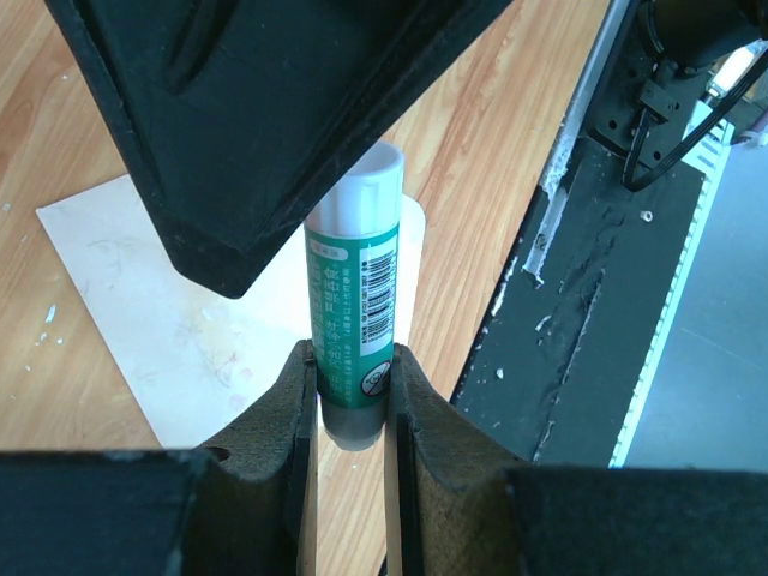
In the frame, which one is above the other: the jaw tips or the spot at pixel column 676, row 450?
the jaw tips
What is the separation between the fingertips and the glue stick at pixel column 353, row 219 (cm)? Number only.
6.4
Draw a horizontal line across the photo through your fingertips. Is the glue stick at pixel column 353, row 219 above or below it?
above
